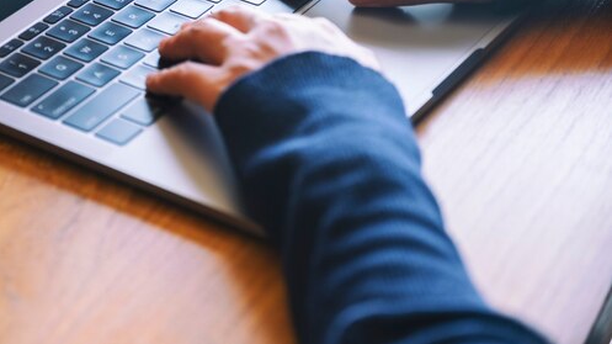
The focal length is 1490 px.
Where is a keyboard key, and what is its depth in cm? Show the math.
Location: (101, 107)
Edge pixels: (69, 125), (134, 89)
Size in the image = √((134 − 69)² + (125 − 89)²) = 74 px
True size ≈ 3.9 cm
Distance from the camera = focal length × true size / size in the image = 1490 × 3.9 / 74 = 78.5 cm
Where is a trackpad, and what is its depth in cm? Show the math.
Location: (411, 35)
Edge pixels: (306, 12), (478, 47)
Size in the image = √((478 − 306)² + (47 − 12)²) = 176 px
True size ≈ 9.7 cm
Distance from the camera = focal length × true size / size in the image = 1490 × 9.7 / 176 = 82.1 cm
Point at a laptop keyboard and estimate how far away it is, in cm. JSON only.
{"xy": [145, 11], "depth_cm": 84.9}
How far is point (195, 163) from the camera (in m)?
0.74
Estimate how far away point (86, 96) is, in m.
0.78
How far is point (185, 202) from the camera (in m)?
0.73
